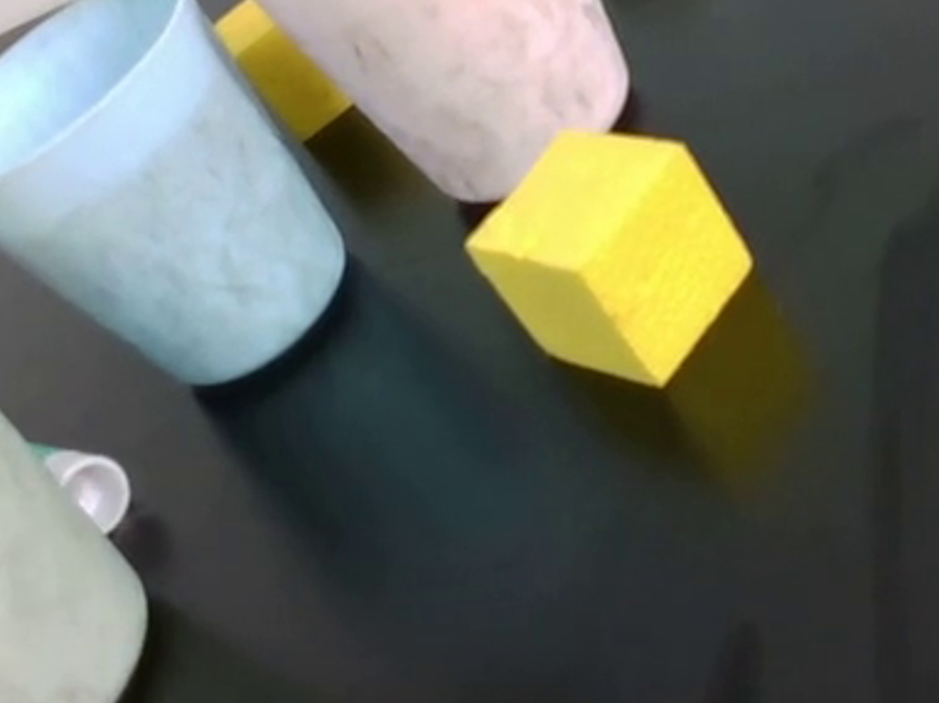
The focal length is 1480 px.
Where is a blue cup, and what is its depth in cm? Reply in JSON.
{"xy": [109, 153], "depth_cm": 26.5}
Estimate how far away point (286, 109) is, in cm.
38.0
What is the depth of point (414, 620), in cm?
24.5
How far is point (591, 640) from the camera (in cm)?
22.3
